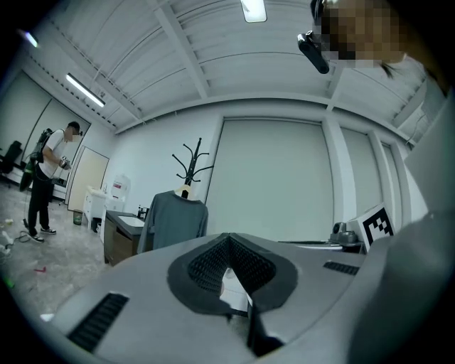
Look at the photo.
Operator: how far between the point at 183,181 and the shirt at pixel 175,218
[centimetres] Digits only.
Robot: 66.2
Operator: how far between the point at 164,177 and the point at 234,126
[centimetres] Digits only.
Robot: 136.3
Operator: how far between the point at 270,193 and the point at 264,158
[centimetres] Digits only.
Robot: 47.6
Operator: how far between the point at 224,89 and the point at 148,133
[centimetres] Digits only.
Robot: 195.0
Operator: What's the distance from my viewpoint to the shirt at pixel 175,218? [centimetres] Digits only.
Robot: 77.3
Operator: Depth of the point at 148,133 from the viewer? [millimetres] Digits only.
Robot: 2058
